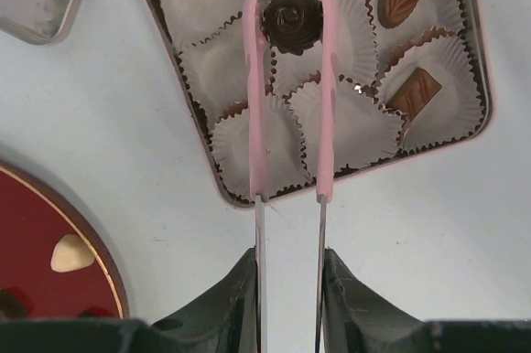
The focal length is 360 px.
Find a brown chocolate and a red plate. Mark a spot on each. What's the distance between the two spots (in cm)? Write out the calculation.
Brown chocolate: at (417, 90), depth ≈ 24.2 cm
Red plate: at (58, 273), depth ≈ 30.8 cm
Gap across the image ≈ 32.0 cm
Depth gap = 30.8 − 24.2 = 6.6 cm
Distance = √(gap across the image² + depth gap²) = √(32.0² + 6.6²) = 32.7 cm
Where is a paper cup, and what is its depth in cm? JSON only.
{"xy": [287, 171], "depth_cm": 26.4}
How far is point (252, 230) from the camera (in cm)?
29.6
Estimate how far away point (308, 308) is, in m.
0.32
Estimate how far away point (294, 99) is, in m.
0.24
